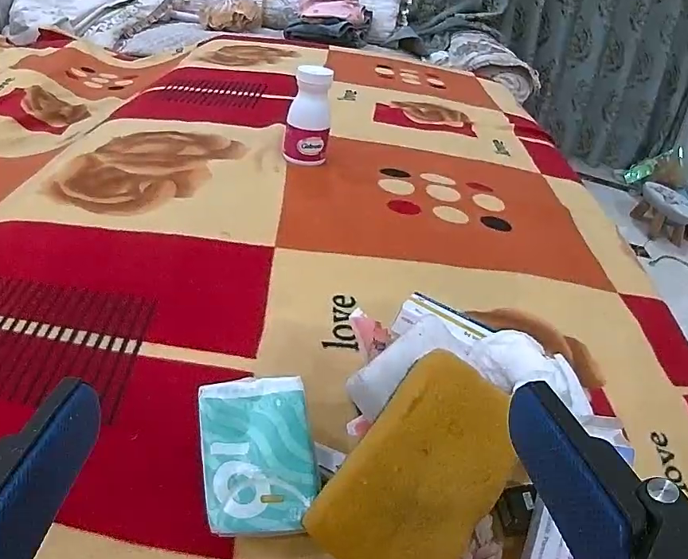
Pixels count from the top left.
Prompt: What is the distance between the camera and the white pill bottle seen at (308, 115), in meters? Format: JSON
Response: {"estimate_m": 0.504}

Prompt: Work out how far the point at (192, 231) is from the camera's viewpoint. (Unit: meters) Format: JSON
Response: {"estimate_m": 0.403}

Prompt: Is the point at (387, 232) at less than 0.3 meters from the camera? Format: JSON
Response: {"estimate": false}

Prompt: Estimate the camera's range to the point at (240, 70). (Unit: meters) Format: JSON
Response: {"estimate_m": 0.788}

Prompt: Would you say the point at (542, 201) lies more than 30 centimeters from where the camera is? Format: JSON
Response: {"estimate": true}

